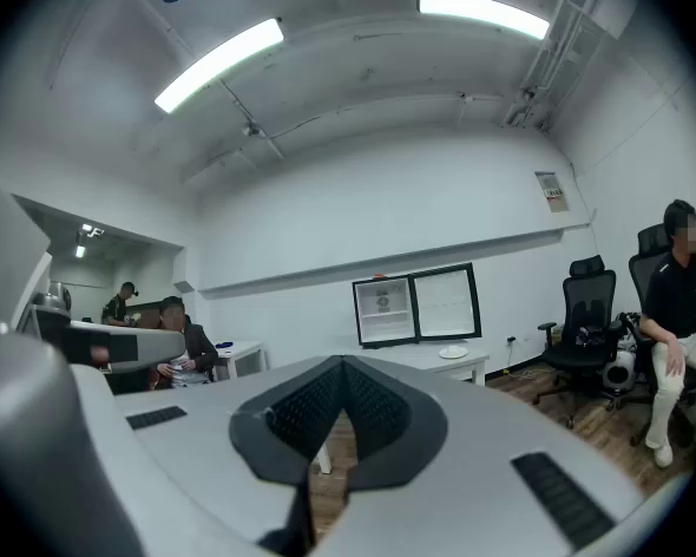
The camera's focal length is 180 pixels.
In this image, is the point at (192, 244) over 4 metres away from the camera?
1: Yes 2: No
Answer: 2
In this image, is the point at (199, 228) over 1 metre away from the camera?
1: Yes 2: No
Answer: 1
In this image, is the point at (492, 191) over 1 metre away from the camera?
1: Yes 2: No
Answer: 1
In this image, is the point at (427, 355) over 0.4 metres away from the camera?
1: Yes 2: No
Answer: 1
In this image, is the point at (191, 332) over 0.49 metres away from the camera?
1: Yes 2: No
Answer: 1
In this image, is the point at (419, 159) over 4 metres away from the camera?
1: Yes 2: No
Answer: 2
